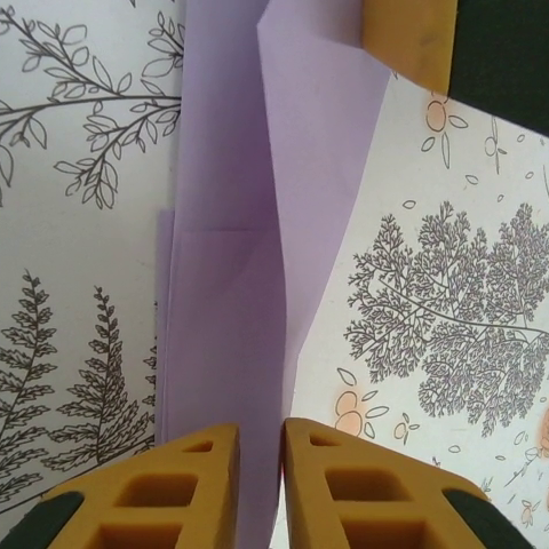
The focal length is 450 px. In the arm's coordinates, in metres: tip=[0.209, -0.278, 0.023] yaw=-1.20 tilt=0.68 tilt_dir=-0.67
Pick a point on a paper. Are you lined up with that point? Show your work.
Paper: pixel (235, 286)
Where the gripper would land if lowered straight down: (237, 425)
Error right in the picture ≈ 0.001 m
Error up in the picture ≈ 0.032 m
Picture right, in the arm's axes = (cos(yaw), sin(yaw)) = (cos(-1.20), sin(-1.20)) = (0.362, -0.932)
Picture up, in the arm's axes = (-sin(yaw), cos(yaw)) = (0.932, 0.362)
Move = error right × picture right + error up × picture up = 0.001 × (0.362, -0.932) + 0.032 × (0.932, 0.362) = (0.030, 0.011) m
Goal = tip + move = (0.209, -0.278) + (0.030, 0.011) = (0.239, -0.267) m
Distance to move = √(0.030² + 0.011²) = 0.032 m
Lined up (within 0.02 m)? 0.032 ≥ 0.02, so no
